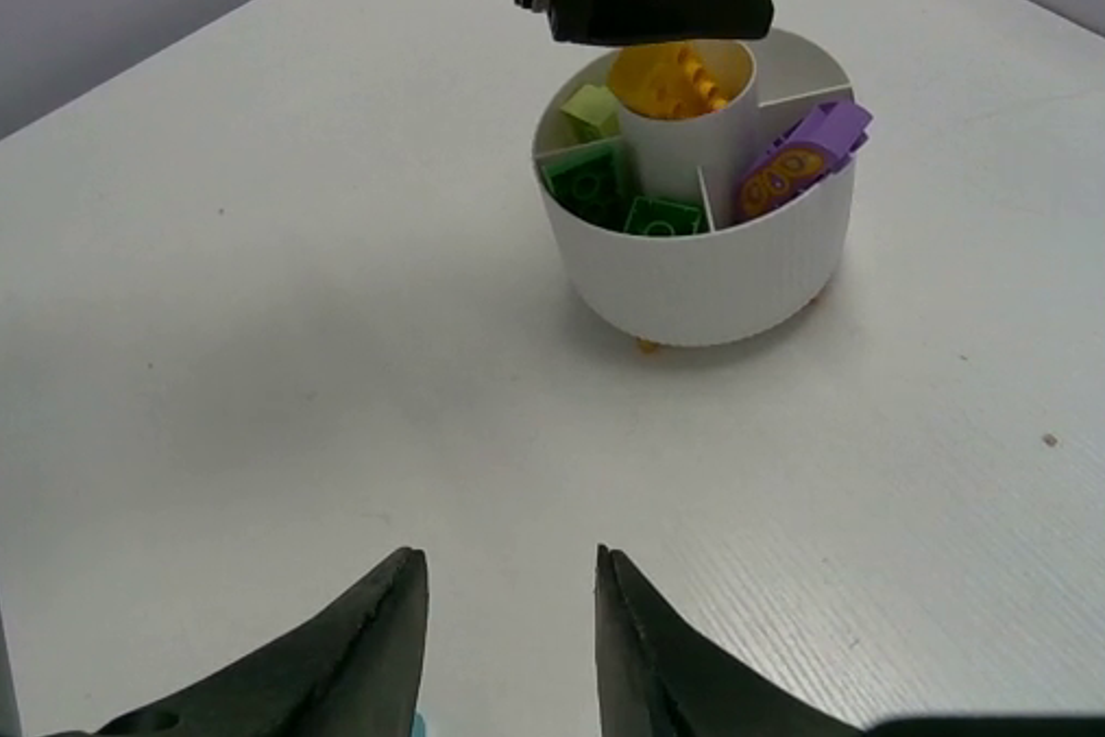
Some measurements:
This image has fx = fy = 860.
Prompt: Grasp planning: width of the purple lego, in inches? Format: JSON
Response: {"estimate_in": 0.9}

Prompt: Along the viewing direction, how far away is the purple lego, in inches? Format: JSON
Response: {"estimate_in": 13.4}

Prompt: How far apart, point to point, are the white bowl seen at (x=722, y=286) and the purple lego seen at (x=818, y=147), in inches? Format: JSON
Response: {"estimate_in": 2.7}

